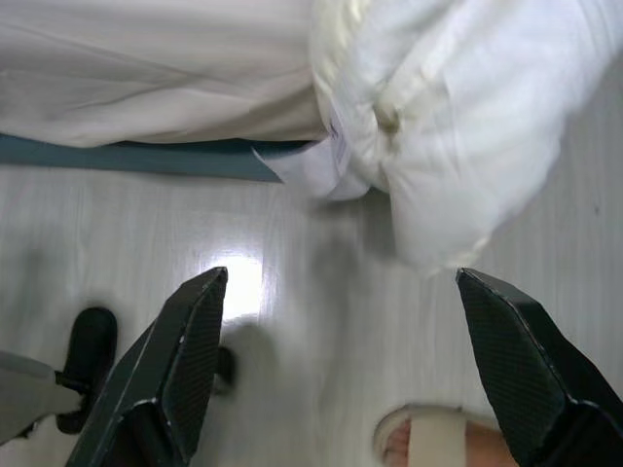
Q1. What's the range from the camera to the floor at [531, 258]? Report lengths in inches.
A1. 25.8 inches, roughly.

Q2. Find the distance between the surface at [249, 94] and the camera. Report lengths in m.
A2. The camera is 0.302 metres from the surface at [249, 94].

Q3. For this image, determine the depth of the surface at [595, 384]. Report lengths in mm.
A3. Maybe 70 millimetres.

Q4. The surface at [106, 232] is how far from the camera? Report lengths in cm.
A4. About 63.3 centimetres from the camera.

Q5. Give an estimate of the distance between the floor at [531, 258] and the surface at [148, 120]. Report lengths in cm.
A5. Roughly 61.3 centimetres.

